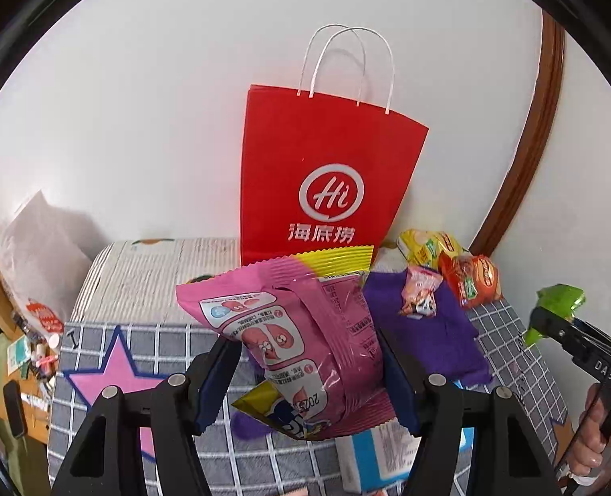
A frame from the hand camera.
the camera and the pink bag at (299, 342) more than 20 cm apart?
No.
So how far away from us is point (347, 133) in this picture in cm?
25.4 cm.
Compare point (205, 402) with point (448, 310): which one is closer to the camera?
Point (205, 402).
